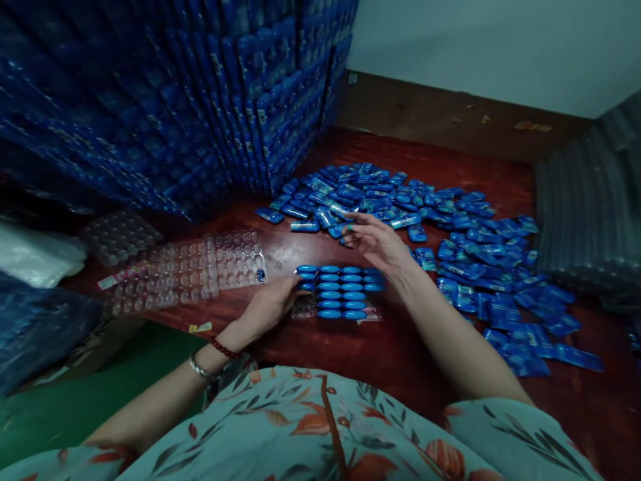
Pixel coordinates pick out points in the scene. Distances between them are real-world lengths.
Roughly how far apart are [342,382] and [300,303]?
0.163 meters

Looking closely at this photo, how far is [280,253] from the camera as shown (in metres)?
0.465

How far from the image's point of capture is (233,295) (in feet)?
1.309

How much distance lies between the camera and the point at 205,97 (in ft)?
0.991

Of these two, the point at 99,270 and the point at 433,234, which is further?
the point at 433,234

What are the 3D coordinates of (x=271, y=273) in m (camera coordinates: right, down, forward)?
(-0.103, 0.091, 0.434)

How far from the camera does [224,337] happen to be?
0.975 ft

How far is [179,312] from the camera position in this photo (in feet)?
1.212

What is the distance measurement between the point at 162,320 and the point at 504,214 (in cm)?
85.7

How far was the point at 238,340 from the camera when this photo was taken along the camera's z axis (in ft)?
0.956

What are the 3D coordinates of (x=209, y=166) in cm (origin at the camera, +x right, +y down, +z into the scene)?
(-22.8, -20.2, 41.1)

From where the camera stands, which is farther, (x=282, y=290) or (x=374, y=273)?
(x=374, y=273)

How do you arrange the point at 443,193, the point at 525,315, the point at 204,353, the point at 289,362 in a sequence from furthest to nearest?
the point at 443,193, the point at 525,315, the point at 289,362, the point at 204,353

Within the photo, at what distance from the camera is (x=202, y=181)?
0.415m

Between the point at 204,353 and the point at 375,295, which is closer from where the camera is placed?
the point at 204,353

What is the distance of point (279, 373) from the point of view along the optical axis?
31.4 centimetres

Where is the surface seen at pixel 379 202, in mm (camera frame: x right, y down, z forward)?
(135, -116, 502)

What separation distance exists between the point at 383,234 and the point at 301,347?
0.298 m

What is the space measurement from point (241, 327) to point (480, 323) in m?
0.449

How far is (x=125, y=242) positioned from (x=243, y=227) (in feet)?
0.777

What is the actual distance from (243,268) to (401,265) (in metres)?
0.298

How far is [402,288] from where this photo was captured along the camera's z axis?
0.319 metres

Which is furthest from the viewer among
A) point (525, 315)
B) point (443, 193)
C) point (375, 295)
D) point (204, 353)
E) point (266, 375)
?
point (443, 193)
